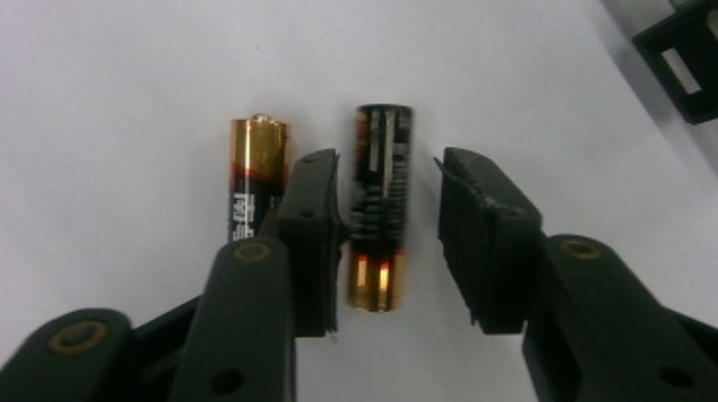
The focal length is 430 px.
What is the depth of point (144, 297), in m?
0.115
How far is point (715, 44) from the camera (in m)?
0.092
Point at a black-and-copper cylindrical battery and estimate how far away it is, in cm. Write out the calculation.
Pixel: (381, 202)
Edge pixels: (372, 311), (384, 105)
Span in pixels = √((384 - 372)² + (311 - 105)²) = 206 px
Physical span ≈ 4.9 cm
Distance = focal length · physical span / span in pixels = 430 · 4.9 / 206 = 10.2 cm
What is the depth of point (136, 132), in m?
0.110
